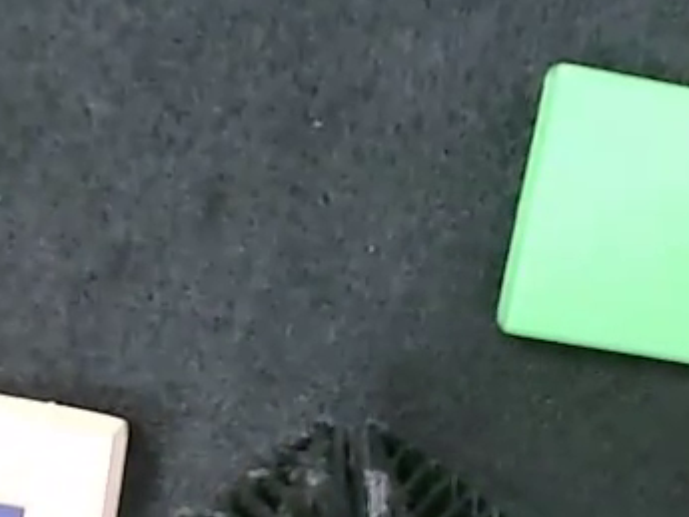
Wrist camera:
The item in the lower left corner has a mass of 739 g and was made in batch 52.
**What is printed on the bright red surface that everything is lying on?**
The surface isn't bright red; it is dark grey, with no print to be seen on it.

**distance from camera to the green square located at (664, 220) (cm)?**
roughly 12 cm

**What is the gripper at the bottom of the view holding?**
Nothing, as far as can be seen

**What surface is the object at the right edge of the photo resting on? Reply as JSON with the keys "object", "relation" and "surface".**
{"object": "green block", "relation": "on", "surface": "dark grey surface"}

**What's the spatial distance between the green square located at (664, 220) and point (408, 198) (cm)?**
roughly 3 cm

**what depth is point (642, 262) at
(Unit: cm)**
roughly 12 cm

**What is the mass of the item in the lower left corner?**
739 g

